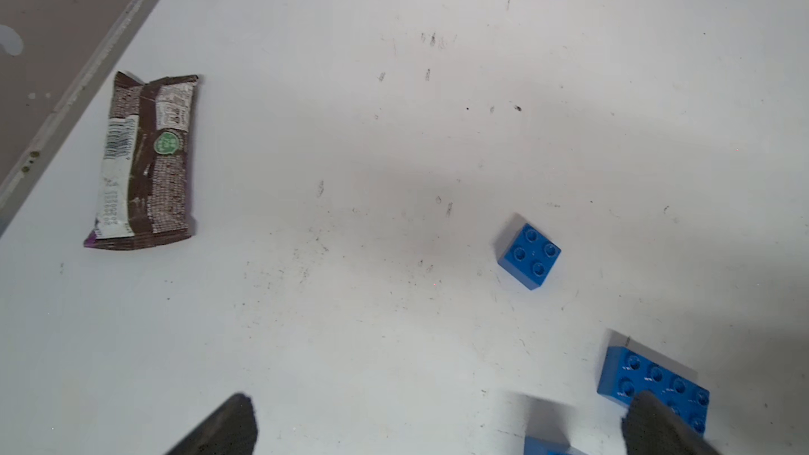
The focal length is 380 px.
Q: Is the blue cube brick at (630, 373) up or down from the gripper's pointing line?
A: Down.
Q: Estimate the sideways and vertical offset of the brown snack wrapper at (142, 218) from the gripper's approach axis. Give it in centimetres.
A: Left 19.6 centimetres, down 3.9 centimetres.
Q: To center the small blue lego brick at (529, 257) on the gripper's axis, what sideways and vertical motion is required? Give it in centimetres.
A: Right 6.4 centimetres, down 7.1 centimetres.
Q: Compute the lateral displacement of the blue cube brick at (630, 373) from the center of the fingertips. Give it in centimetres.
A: Right 12.7 centimetres.
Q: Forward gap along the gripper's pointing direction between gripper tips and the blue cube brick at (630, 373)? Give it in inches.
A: ~4.4 inches.
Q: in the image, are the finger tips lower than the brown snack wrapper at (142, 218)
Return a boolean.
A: True.
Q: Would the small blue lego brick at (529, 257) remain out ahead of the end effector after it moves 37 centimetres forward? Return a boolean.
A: False
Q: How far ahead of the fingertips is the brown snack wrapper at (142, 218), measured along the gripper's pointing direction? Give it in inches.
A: ~6.1 inches.
